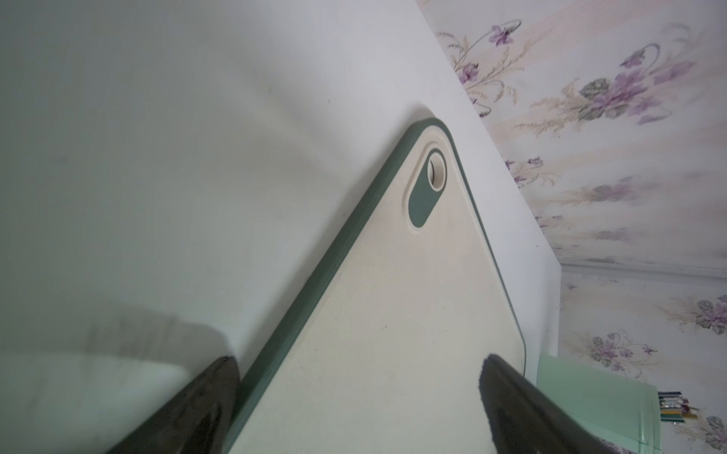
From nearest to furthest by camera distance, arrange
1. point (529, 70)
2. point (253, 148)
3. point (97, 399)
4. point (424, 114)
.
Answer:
point (97, 399), point (253, 148), point (424, 114), point (529, 70)

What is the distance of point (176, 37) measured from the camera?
8.4 centimetres

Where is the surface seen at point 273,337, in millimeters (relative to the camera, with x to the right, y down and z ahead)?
(-36, 44, 105)

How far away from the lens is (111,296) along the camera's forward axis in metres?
0.07

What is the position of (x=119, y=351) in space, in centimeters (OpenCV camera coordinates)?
(-7.0, 3.5, 7.4)

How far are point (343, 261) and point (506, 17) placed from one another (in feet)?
0.84

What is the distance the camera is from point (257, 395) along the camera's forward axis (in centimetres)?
9.8

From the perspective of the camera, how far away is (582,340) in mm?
736

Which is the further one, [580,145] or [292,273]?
[580,145]

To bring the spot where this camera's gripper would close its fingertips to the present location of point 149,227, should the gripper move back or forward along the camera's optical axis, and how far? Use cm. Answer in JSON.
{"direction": "back", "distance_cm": 1.7}

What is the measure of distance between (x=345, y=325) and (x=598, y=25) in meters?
0.31

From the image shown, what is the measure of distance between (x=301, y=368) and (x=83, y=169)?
10.1cm

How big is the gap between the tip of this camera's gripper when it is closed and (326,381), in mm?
42

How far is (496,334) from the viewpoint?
30.8 cm

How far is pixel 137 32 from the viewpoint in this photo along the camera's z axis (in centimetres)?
7.7

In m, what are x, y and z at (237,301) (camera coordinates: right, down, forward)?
(-0.046, 0.027, 0.096)

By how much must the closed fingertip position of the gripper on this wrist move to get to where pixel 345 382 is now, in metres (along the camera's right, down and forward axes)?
(-0.008, 0.029, 0.040)

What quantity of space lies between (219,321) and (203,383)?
0.02 m

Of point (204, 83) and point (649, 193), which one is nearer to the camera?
point (204, 83)

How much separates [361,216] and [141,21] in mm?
107

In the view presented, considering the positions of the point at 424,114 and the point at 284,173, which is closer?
the point at 284,173

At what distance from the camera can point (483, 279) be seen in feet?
0.91

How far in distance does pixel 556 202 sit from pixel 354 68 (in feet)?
1.62

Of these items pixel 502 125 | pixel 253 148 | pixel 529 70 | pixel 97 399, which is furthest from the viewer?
pixel 502 125

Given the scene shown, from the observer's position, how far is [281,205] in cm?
10.9

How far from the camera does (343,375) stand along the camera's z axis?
0.439ft

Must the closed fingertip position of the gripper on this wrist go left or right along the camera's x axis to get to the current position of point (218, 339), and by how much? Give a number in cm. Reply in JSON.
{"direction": "left", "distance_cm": 5.1}
